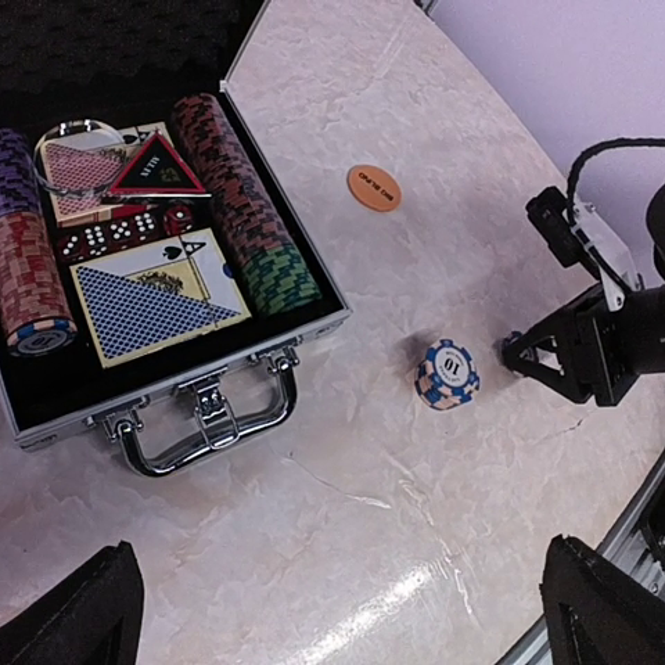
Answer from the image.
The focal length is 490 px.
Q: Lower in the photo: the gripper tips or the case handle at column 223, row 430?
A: The gripper tips
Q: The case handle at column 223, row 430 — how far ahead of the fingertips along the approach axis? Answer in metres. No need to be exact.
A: 0.14 m
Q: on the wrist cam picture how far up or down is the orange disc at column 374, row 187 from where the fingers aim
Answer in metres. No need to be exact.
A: Up: 0.02 m
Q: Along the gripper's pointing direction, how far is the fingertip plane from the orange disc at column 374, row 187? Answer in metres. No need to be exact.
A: 0.35 m
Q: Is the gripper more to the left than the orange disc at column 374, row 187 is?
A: Yes
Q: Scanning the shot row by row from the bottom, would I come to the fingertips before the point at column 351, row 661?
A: No
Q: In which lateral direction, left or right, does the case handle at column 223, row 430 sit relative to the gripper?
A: Left
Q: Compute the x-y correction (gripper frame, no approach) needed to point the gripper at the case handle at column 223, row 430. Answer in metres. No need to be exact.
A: Left: 0.06 m, down: 0.07 m
